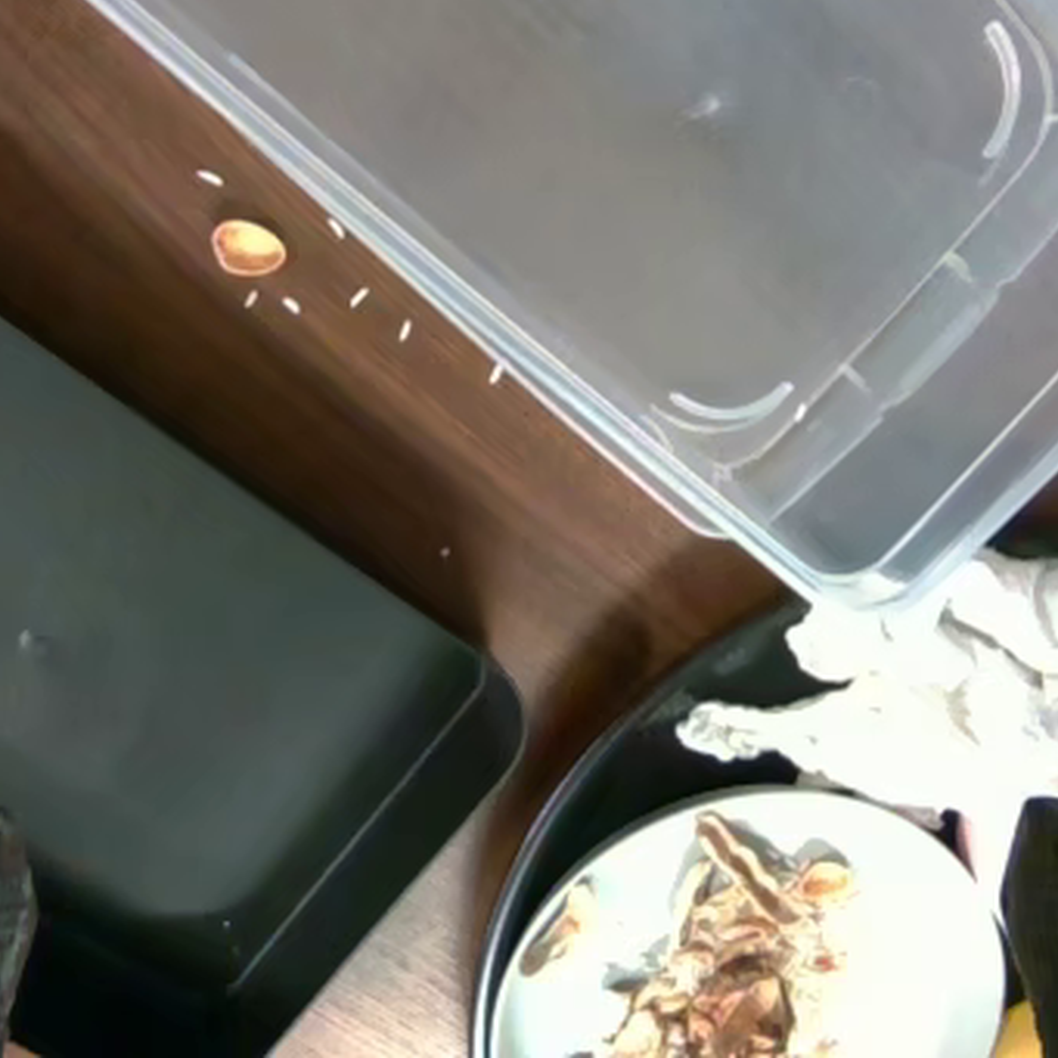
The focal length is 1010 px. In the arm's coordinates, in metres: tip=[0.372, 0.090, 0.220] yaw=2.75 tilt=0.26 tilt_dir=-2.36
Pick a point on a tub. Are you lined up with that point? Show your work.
Tub: at (777, 221)
Going straight down, the gripper lands at: (451, 452)
Gap right in the picture ≈ 0.100 m
Gap up in the picture ≈ 0.072 m
Picture right, in the arm's axes = (cos(yaw), sin(yaw)) = (cos(2.75), sin(2.75)) = (-0.924, 0.382)
Picture up, in the arm's axes = (-sin(yaw), cos(yaw)) = (-0.382, -0.924)
Move = gap right × picture right + gap up × picture up = 0.100 × (-0.924, 0.382) + 0.072 × (-0.382, -0.924) = (-0.120, -0.028) m
Target = tip + move = (0.372, 0.090) + (-0.120, -0.028) = (0.252, 0.062) m
Distance to move = √((-0.120)² + (-0.028)²) = 0.123 m
Lined up (within 0.02 m)? 0.123 ≥ 0.02, so no
